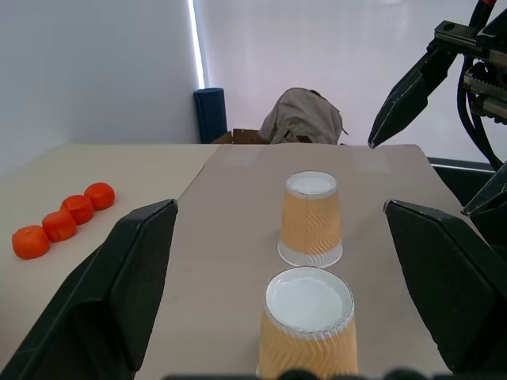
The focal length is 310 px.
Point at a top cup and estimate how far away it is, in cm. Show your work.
Pixel: (310, 233)
Endpoints: (282, 219), (340, 219)
Size in pixels = 340 − 282 = 58 px
True size ≈ 5.7 cm
Distance = focal length × true size ÷ size in pixels = 310 × 5.7 ÷ 58 = 30.5 cm
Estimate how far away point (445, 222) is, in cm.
7.4
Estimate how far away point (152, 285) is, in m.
0.08
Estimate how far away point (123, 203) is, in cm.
47.0
